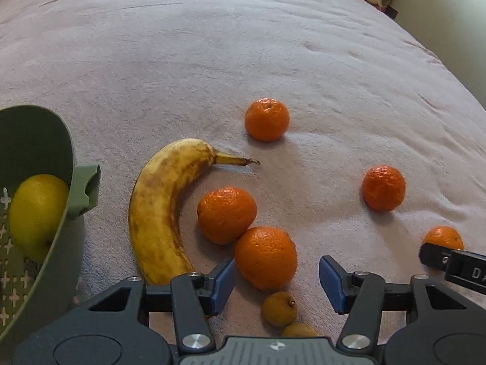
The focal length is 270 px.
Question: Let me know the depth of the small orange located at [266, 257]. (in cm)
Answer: Approximately 17.9 cm

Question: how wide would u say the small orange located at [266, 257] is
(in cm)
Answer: Approximately 4.3 cm

